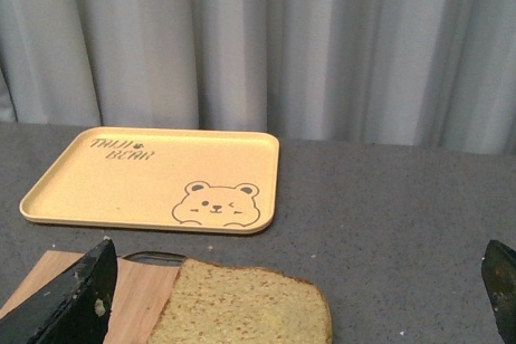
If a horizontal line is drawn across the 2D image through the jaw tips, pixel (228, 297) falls below it.
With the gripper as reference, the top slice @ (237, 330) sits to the left.
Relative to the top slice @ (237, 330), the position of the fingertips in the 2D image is higher.
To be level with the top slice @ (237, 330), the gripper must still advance 7 inches.
